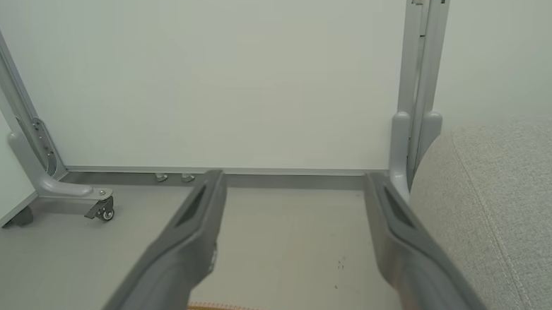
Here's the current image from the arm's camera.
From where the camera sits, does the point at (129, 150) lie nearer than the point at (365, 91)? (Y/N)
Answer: N
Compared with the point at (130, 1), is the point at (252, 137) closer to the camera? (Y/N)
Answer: N
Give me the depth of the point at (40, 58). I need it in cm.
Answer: About 86.5 centimeters
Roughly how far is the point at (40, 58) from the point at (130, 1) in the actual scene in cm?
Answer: About 30.8 centimeters
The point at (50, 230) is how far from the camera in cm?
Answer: About 92.3 centimeters
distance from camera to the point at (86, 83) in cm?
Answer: About 88.3 centimeters
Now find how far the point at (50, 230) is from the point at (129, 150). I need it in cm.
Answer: About 29.3 centimeters
